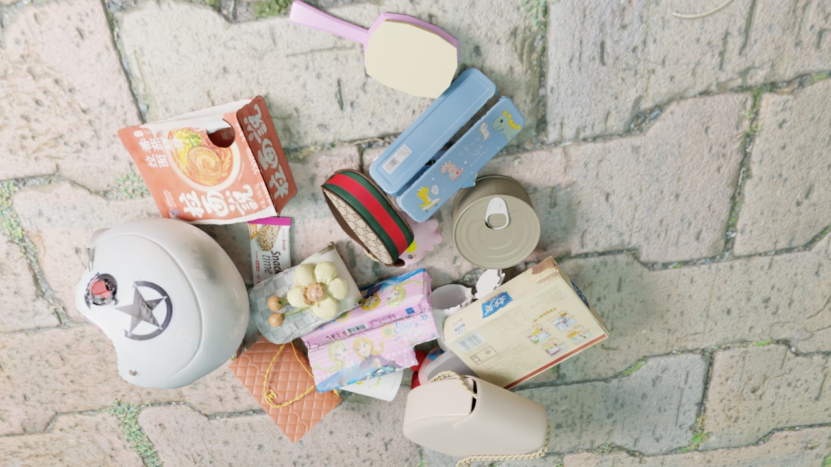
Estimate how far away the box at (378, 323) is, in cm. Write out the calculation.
Opposite edges: (307, 349), (433, 312)
Real size ≈ 21.0 cm
Apparent size = √((433 - 307)² + (349 - 312)²) = 131 px
Focal length ≈ 600 px
Distance = focal length × real size / apparent size = 600 × 21.0 / 131 = 96.2 cm
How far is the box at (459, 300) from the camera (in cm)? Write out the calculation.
Opposite edges: (501, 270), (440, 346)
Real size ≈ 16.3 cm
Apparent size = √((501 - 440)² + (346 - 270)²) = 97 px
Distance = focal length × real size / apparent size = 600 × 16.3 / 97 = 100.8 cm
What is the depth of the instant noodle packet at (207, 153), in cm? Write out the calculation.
Opposite edges: (145, 184), (284, 152)
Real size ≈ 20.8 cm
Apparent size = √((284 - 145)² + (184 - 152)²) = 143 px
Distance = focal length × real size / apparent size = 600 × 20.8 / 143 = 87.3 cm
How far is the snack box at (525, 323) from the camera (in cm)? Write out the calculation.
Opposite edges: (464, 363), (581, 292)
Real size ≈ 21.3 cm
Apparent size = √((581 - 464)² + (363 - 292)²) = 137 px
Distance = focal length × real size / apparent size = 600 × 21.3 / 137 = 93.3 cm
